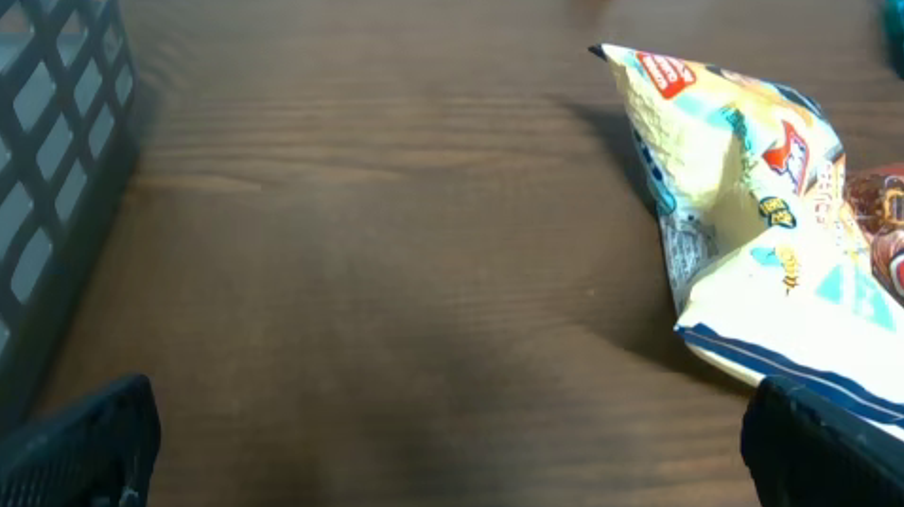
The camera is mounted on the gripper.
**For alignment with the snack bag seen at (789, 313), is a left correction of the hand required? Yes or no?**
no

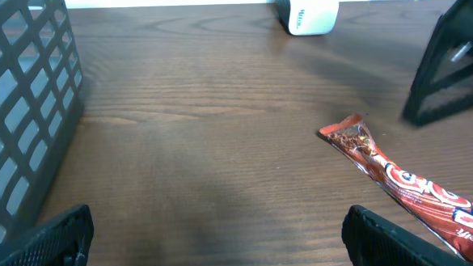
**For alignment with the snack packet, is a left correction of the hand required? Yes or no?**
no

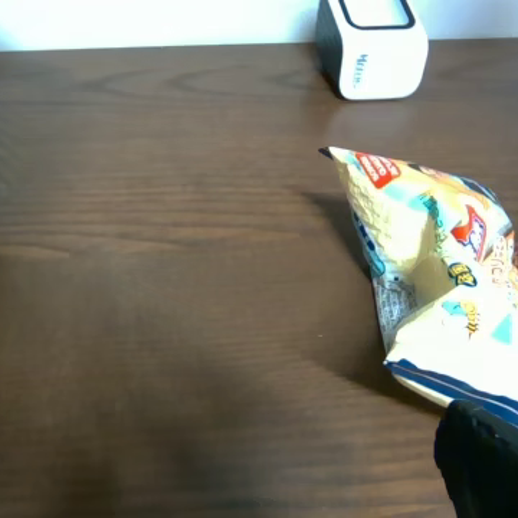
**For alignment with the snack bag seen at (471, 351), is a left correction of the hand required? Yes or no?**
no

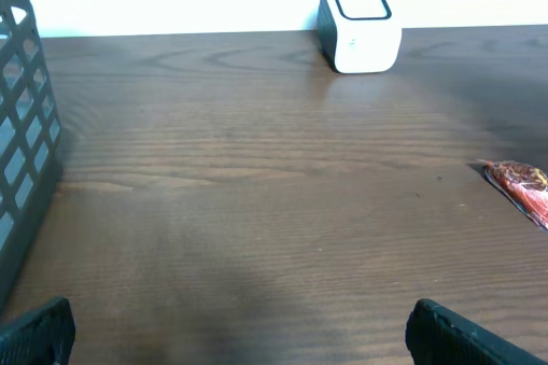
**For alignment with the snack packet, is a left correction of the hand required? Yes or no?**
no

